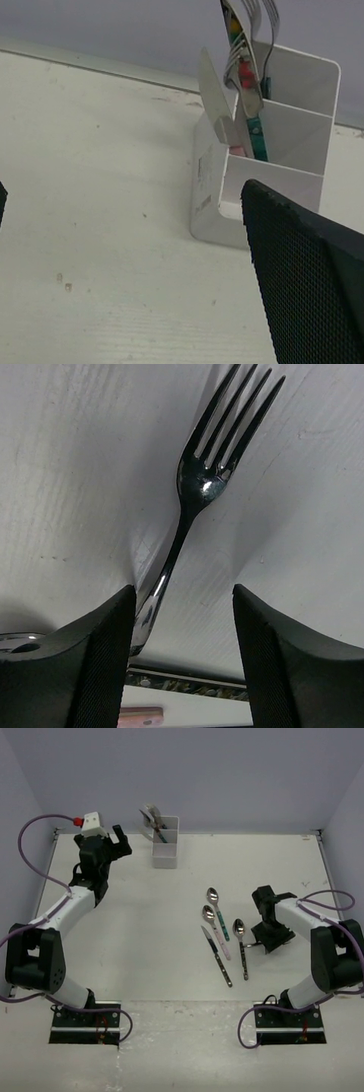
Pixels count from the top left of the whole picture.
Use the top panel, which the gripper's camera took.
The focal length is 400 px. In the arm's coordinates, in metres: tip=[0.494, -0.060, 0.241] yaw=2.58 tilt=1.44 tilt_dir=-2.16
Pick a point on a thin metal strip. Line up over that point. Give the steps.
Thin metal strip: at (64, 51)
Spot straight below the gripper: (68, 319)
Error right in the picture ≈ -0.034 m
Error up in the picture ≈ 0.298 m
Picture right, in the arm's axes = (cos(yaw), sin(yaw)) = (cos(2.58), sin(2.58)) = (-0.846, 0.533)
Picture up, in the arm's axes = (-sin(yaw), cos(yaw)) = (-0.533, -0.846)
Move = error right × picture right + error up × picture up = -0.034 × (-0.846, 0.533) + 0.298 × (-0.533, -0.846) = (-0.130, -0.270) m
New position = tip + move = (0.494, -0.060) + (-0.130, -0.270) = (0.364, -0.330) m
Distance to move = √((-0.130)² + (-0.270)²) = 0.300 m
Lined up already (within 0.02 m)? 0.300 ≥ 0.02, so no
